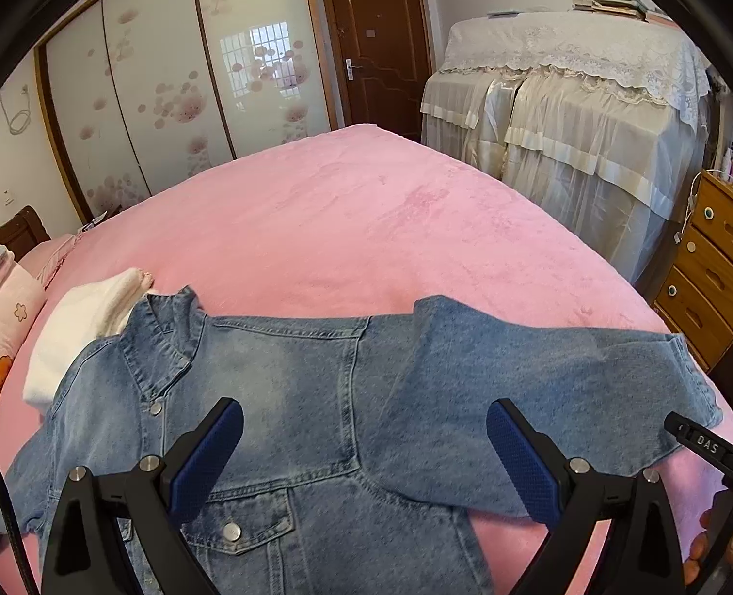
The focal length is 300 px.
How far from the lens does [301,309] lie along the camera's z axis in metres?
0.364

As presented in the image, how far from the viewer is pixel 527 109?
0.829 m

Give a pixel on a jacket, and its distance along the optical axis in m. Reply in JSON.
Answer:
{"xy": [286, 401], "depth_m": 0.265}

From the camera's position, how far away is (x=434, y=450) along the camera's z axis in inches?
7.85

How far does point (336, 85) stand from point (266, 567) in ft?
8.915

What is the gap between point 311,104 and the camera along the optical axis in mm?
1686

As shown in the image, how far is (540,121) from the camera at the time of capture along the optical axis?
0.793m

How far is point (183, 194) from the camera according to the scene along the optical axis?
97.2 cm

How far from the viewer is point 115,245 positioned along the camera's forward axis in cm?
76.4

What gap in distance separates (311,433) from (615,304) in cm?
39.5

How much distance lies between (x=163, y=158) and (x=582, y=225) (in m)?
2.379

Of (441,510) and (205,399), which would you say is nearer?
(441,510)

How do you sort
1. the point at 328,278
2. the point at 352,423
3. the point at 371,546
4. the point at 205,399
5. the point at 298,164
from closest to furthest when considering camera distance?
the point at 371,546
the point at 352,423
the point at 205,399
the point at 328,278
the point at 298,164

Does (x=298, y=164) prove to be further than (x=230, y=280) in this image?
Yes

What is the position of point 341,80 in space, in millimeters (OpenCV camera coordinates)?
(-207, -1880, 2071)

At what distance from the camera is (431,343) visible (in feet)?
0.804

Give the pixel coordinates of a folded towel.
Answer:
(82, 328)

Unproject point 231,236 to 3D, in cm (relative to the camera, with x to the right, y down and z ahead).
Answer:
(-27.6, -13.0, 56.5)

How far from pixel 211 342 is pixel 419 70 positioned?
291.7 centimetres

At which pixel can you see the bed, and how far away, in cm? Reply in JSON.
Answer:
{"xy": [363, 222], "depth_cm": 50.4}
